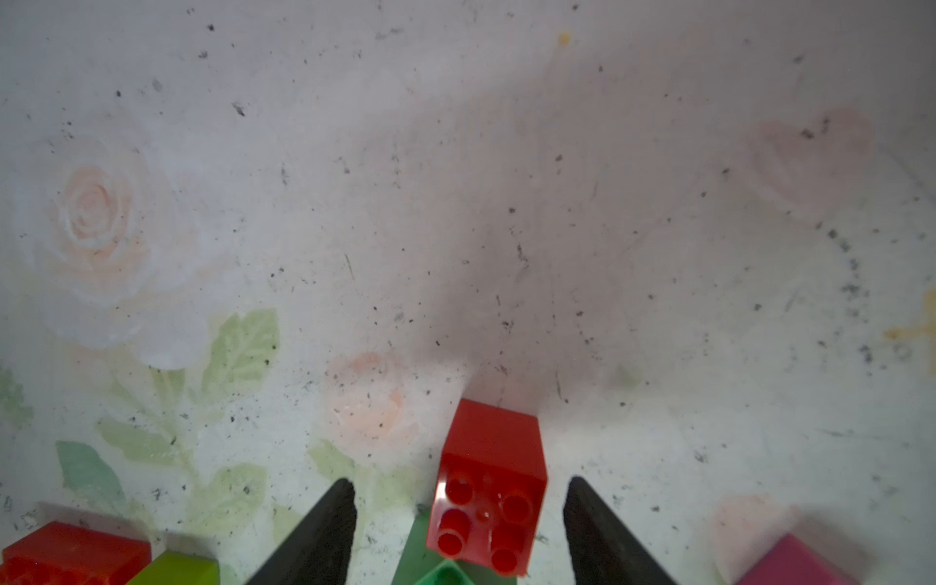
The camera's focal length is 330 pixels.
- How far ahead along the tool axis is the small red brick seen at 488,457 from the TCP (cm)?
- 0.7 cm
